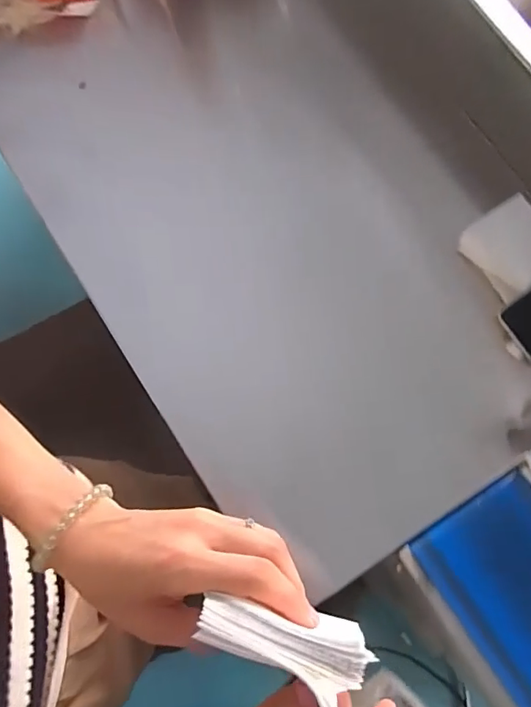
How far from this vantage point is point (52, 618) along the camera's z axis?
16.28 inches

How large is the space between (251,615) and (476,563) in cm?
33.4

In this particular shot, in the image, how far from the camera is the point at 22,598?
381mm

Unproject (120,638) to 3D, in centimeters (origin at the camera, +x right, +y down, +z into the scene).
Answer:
(-18.4, 37.0, 60.0)

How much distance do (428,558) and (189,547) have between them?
0.31 m

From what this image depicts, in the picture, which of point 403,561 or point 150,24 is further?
point 150,24

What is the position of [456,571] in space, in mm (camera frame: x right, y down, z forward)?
(199, 228, 457)

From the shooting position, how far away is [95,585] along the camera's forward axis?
26.6 centimetres

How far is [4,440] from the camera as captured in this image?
33.7 centimetres

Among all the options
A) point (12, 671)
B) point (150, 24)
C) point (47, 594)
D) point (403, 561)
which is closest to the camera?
point (12, 671)

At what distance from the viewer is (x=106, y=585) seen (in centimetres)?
26.3

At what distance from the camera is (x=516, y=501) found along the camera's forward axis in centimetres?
46.8

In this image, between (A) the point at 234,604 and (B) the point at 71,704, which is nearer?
(A) the point at 234,604

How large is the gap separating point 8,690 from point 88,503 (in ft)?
0.59

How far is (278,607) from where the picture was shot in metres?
0.24

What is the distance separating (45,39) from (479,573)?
0.82 m

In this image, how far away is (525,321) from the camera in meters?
0.51

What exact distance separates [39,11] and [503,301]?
2.165 ft

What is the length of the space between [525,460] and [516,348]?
0.407ft

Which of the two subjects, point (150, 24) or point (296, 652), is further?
point (150, 24)

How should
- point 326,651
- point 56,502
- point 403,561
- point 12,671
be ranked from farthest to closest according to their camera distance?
point 403,561 > point 12,671 > point 56,502 > point 326,651

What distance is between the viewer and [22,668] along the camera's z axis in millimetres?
364

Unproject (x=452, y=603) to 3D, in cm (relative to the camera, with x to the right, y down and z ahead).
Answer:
(19.2, 25.8, 44.8)
